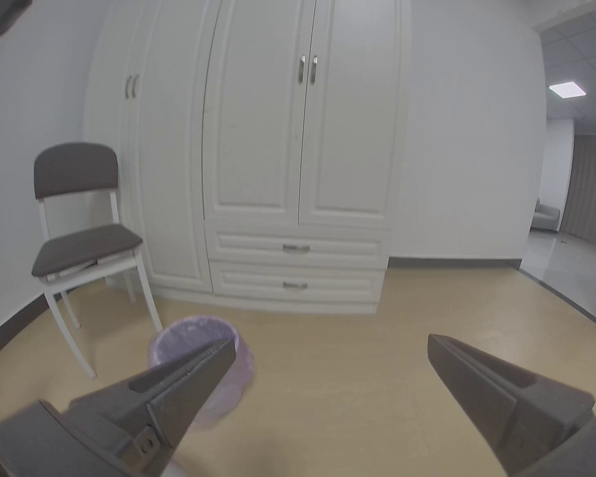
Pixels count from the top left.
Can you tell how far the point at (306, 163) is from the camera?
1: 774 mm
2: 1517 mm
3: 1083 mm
1
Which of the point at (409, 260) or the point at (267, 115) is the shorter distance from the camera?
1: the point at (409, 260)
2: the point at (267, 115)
2
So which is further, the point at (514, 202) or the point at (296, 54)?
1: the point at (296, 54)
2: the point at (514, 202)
2
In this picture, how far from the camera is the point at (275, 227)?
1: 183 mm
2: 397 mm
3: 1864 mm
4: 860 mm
4
